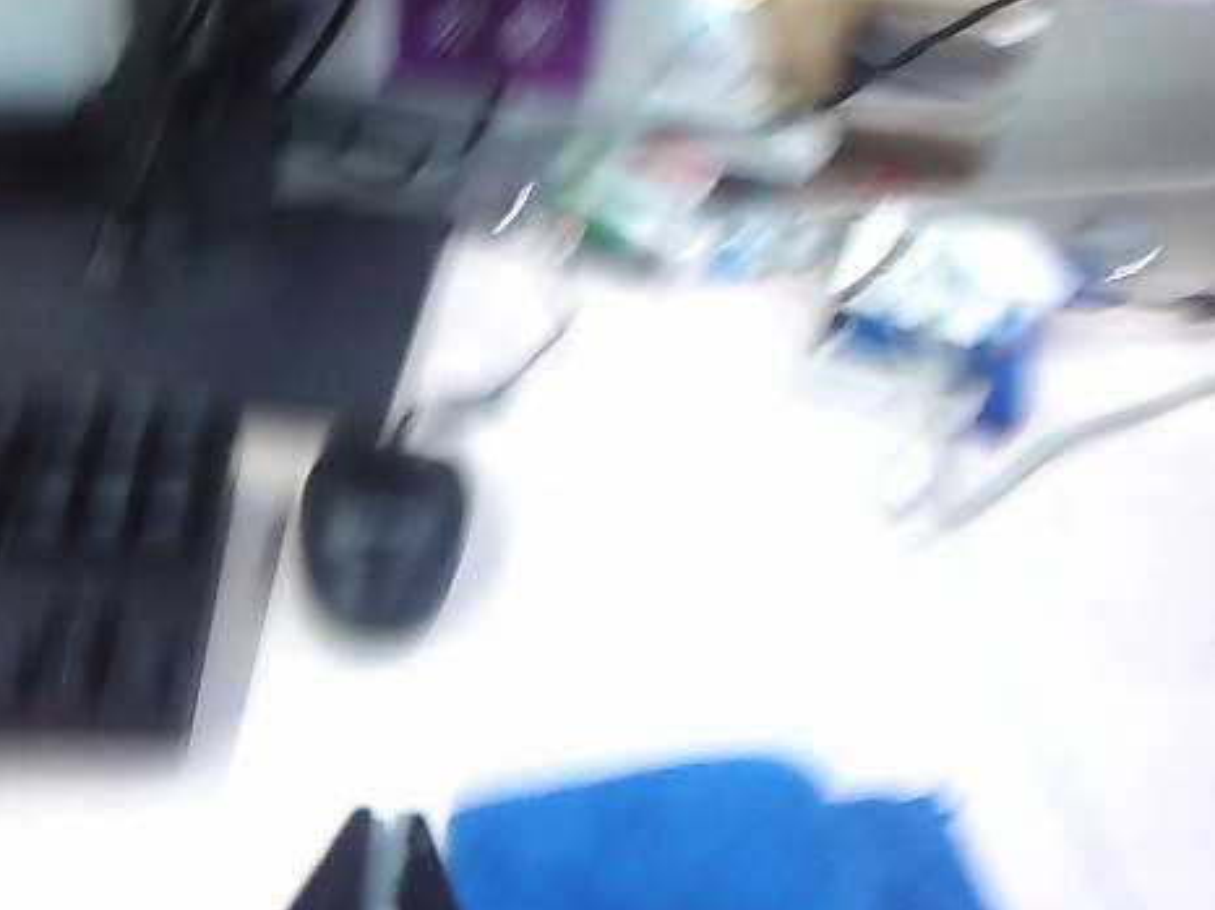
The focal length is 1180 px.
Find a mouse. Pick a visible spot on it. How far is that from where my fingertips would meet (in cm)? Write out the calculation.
Where the fingertips would meet: at (386, 827), depth ≈ 9.5 cm
Mouse: at (384, 507), depth ≈ 41.9 cm
Forward = object depth − fingertip depth = 41.9 − 9.5 = 32.4 cm
Right of the fingertips ≈ -3.2 cm
Down from the fingertips ≈ 1.7 cm
Distance = √(forward² + right² + down²) = √(32.4² + (-3.2)² + 1.7²) = 32.6 cm
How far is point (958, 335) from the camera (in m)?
0.589
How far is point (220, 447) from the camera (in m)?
0.429
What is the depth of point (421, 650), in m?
0.409
